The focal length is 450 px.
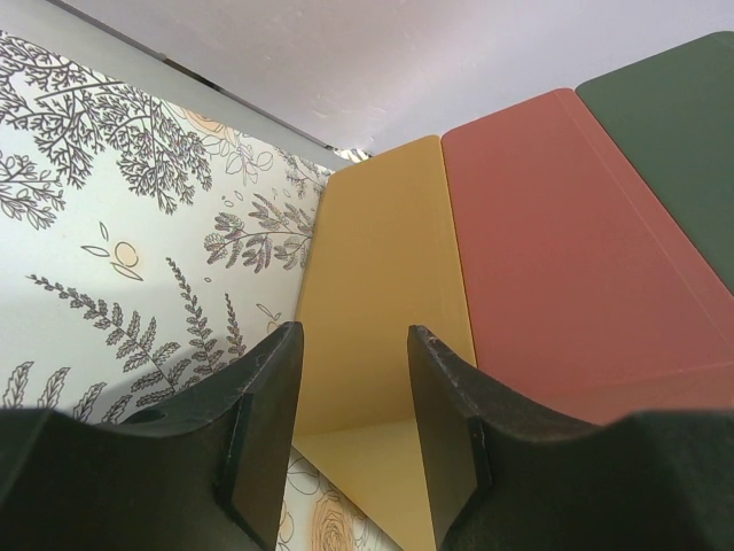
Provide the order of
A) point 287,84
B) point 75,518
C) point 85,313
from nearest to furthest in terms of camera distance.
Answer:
point 75,518, point 85,313, point 287,84

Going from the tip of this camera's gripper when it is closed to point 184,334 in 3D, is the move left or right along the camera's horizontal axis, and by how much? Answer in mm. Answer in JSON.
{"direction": "left", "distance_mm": 51}

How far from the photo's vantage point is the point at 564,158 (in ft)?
0.61

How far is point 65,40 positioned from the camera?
14.1 cm

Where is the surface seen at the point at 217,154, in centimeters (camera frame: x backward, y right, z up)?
(-18.0, -5.7, 5.0)

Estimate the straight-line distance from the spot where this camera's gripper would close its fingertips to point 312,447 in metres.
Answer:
0.04

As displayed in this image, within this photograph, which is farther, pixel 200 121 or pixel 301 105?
pixel 301 105

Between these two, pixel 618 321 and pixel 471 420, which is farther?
pixel 618 321

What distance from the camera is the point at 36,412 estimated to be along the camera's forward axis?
3.4cm

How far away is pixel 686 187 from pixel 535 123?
77 mm

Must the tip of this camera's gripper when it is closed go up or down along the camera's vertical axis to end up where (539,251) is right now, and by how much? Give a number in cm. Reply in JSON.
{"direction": "up", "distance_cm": 2.8}

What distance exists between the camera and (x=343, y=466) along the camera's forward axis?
0.17 meters

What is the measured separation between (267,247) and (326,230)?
0.04m

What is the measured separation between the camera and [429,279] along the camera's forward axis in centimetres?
17.4

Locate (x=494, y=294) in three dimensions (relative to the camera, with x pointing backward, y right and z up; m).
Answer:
(-0.156, 0.048, -0.005)

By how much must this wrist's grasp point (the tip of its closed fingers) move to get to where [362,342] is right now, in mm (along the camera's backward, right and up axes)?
(-17, 3, -5)

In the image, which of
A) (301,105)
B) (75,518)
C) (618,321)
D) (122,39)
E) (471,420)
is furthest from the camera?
(301,105)

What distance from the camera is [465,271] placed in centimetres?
16.9

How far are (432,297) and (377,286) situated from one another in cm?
2.7

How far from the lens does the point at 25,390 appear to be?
0.09 m

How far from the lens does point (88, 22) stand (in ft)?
0.50

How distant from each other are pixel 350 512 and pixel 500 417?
158 millimetres

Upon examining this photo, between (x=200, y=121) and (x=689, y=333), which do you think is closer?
(x=689, y=333)

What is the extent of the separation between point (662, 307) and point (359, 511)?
16.0cm

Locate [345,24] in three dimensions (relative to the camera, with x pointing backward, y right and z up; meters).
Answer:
(-0.226, -0.006, 0.129)

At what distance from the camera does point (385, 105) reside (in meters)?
0.34

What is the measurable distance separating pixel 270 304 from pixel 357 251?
47mm
